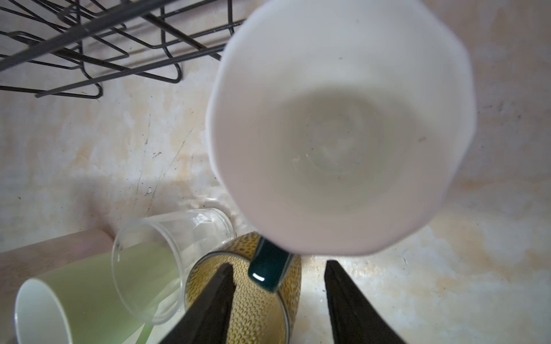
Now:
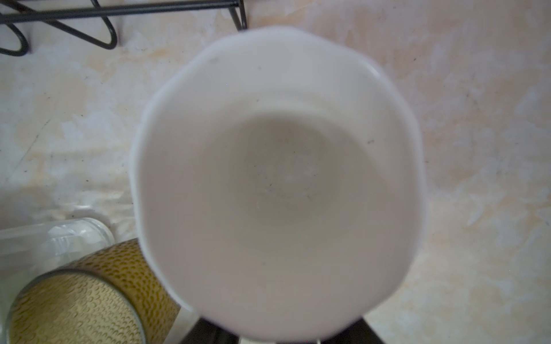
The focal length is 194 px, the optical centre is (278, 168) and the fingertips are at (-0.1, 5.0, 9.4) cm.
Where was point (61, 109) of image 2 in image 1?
[200, 120]
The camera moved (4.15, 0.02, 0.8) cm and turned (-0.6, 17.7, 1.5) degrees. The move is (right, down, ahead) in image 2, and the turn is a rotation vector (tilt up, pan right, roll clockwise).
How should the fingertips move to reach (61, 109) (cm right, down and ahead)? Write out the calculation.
Match in image 1: (200, 120)
Lens distortion: small
With the camera's turn undone = (200, 120) rotated by (0.6, -17.7, -1.5) degrees = (115, 111)
Disparity in x = 115 - 61 = 54 px
Pixels from centre = 115 - 278 = -163 px
Depth = (focal length × move right - pixels from centre × move ahead) / disparity = (194 × 4.15 - (-163) × 0.8) / 54 = (805.1 - (-130.4)) / 54 = 935.5 / 54 = 17.3 cm
Right of the camera ≈ -19.5 cm
Down from the camera ≈ -5.0 cm
Offset = (right, down, depth) - fingertips = (-19.5, -5.0, 17.3) - (-0.1, 5.0, 9.4) = (-19.4, -10.0, 7.9) cm
Would the fingertips close on that exact spot? no
